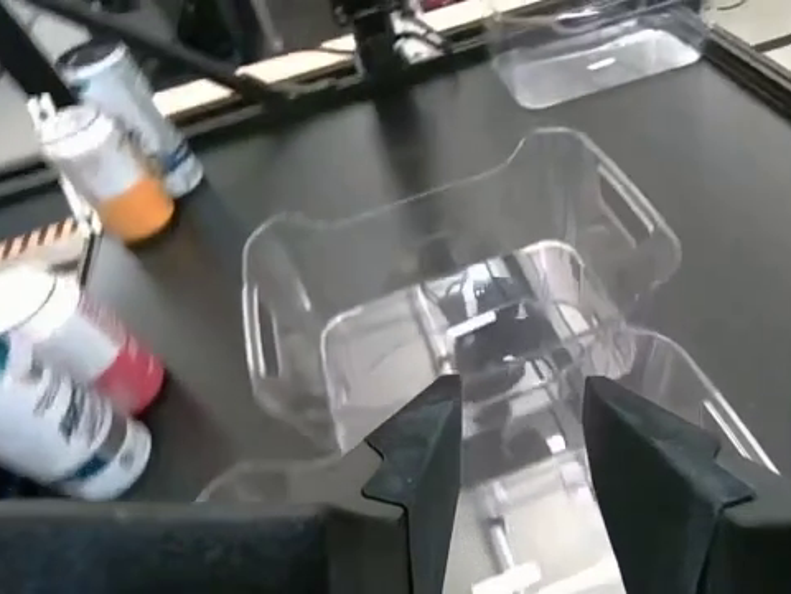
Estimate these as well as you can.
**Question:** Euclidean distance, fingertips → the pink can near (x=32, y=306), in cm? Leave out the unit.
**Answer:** 36.1

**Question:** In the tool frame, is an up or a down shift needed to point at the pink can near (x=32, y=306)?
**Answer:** down

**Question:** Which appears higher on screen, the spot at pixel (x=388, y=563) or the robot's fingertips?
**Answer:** the robot's fingertips

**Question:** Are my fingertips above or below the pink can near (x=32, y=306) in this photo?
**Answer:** below

